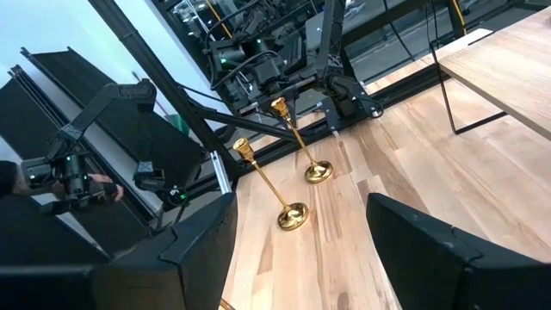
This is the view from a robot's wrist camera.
Operator: Pick the farther one: the spot at pixel (130, 130) or the spot at pixel (288, 148).
A: the spot at pixel (130, 130)
B: the spot at pixel (288, 148)
Robot: A
Operator: What's the distance from my viewpoint to the spot at pixel (496, 93)?
A: 0.67 m
B: 0.31 m
C: 1.43 m
D: 3.07 m
Robot: B
Operator: The spot at pixel (298, 172) is how far from the camera?
A: 0.67 m
B: 0.43 m
Robot: A
Operator: Can you tell how far the spot at pixel (159, 71) is from the camera?
A: 0.65 m
B: 1.02 m
C: 0.41 m
Robot: A
Operator: How far is the spot at pixel (83, 57) from me, looking through this camera?
A: 1.71 m
B: 2.82 m
Robot: B
